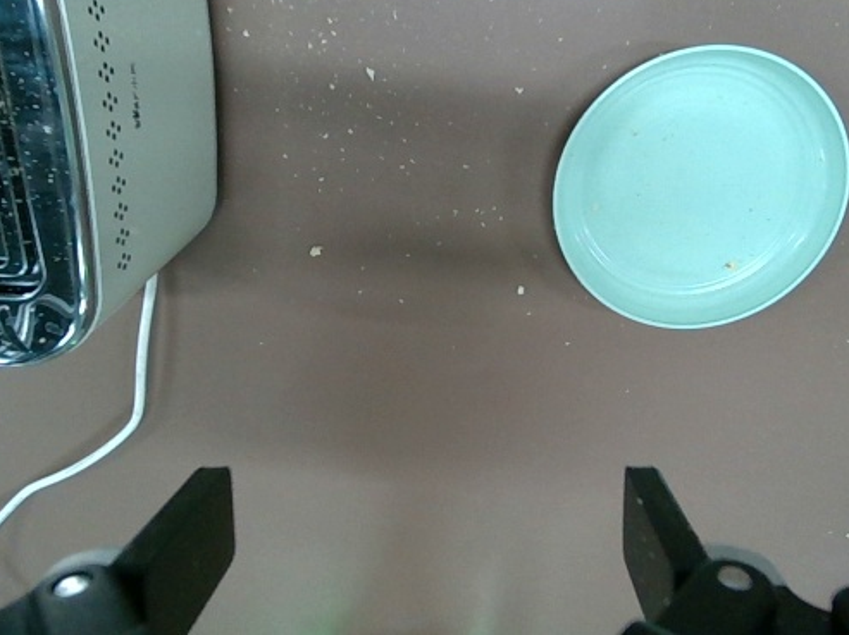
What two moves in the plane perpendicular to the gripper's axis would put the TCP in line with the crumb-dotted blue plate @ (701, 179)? Right 0.169 metres and up 0.070 metres
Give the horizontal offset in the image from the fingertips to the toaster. Left 0.158 metres
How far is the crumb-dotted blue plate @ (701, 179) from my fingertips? 0.357 metres
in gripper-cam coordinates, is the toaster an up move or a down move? Up
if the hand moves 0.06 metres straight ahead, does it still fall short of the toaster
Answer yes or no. Yes
